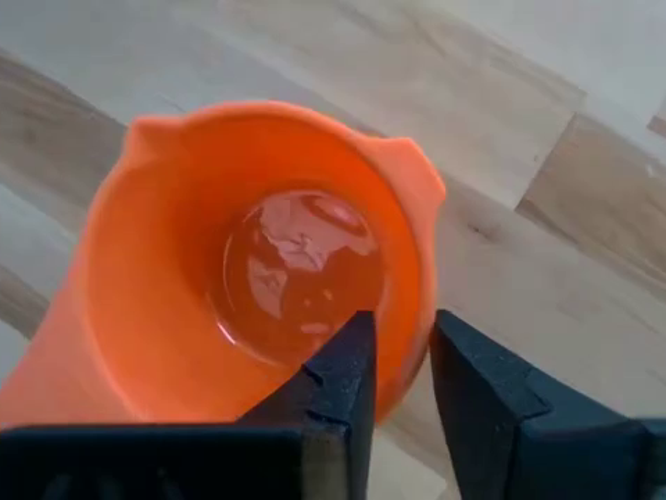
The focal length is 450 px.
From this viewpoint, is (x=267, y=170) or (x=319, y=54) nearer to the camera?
(x=267, y=170)

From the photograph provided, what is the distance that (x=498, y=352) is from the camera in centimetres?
7.9

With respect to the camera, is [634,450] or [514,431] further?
[514,431]

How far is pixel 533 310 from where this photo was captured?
0.144 meters

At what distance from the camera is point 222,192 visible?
0.137 m

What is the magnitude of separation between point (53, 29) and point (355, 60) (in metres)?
0.114

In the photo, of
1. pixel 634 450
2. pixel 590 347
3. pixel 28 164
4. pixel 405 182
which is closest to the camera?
pixel 634 450

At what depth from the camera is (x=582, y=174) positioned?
14.1 centimetres

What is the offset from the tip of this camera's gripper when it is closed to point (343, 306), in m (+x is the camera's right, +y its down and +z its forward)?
(-0.015, 0.000, 0.041)

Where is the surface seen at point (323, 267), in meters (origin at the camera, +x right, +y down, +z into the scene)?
(-0.003, 0.006, 0.149)

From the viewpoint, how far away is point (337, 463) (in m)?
0.047

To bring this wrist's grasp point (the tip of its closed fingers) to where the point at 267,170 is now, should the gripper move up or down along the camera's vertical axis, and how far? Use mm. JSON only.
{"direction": "up", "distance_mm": 42}

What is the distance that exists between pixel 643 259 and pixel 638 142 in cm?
3.8

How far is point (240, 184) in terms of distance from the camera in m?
0.138

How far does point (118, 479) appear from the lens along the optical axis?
37 millimetres

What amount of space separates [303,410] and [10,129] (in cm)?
17.8

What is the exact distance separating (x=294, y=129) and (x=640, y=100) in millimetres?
112

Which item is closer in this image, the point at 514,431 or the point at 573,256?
the point at 514,431

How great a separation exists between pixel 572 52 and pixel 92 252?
0.153 m

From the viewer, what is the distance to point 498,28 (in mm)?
144

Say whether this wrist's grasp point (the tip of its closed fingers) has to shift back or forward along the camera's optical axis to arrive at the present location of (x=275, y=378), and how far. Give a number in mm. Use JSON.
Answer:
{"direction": "forward", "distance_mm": 40}

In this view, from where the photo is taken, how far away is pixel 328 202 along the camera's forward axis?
14.6cm

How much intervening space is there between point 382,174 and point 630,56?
0.104 m

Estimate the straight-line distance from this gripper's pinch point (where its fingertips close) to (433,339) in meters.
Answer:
0.010

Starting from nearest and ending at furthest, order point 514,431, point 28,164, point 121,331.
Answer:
point 514,431, point 121,331, point 28,164

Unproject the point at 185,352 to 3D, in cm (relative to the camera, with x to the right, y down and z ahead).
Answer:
(-4.3, 3.0, 13.4)

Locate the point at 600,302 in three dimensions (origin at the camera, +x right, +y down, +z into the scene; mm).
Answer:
(87, 17, 141)
